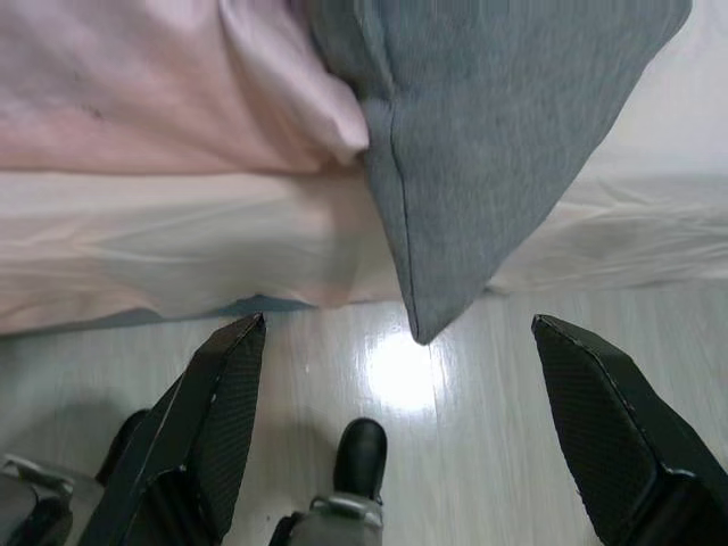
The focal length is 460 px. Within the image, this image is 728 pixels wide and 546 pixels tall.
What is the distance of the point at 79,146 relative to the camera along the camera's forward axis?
0.767 feet

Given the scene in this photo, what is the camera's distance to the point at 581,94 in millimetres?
147

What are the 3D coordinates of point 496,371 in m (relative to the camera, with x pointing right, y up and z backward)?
(0.213, -0.163, -0.703)

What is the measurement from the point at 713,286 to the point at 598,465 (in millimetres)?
837

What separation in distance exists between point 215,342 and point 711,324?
865 millimetres

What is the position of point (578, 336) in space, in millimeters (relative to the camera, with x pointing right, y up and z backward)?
(46, -15, -94)

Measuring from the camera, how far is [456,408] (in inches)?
27.18

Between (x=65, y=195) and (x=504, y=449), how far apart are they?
0.658 metres

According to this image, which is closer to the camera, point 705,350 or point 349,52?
point 349,52

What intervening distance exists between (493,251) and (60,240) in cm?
25.0

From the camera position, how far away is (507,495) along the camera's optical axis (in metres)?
0.673

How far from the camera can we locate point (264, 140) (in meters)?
0.218

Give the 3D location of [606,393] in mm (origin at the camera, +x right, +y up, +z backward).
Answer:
(43, -22, -78)

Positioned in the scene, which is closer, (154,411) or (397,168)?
(154,411)

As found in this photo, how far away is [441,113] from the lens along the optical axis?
0.454 ft

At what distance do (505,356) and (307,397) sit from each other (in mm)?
311

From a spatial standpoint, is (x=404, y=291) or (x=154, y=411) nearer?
(x=154, y=411)

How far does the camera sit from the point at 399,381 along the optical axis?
0.692m

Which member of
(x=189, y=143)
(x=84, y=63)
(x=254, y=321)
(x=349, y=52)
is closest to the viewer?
(x=254, y=321)

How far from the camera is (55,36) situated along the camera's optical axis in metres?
0.185

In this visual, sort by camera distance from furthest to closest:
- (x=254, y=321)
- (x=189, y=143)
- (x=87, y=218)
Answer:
1. (x=87, y=218)
2. (x=189, y=143)
3. (x=254, y=321)

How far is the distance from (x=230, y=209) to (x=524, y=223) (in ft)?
0.552

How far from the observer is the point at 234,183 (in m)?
0.254
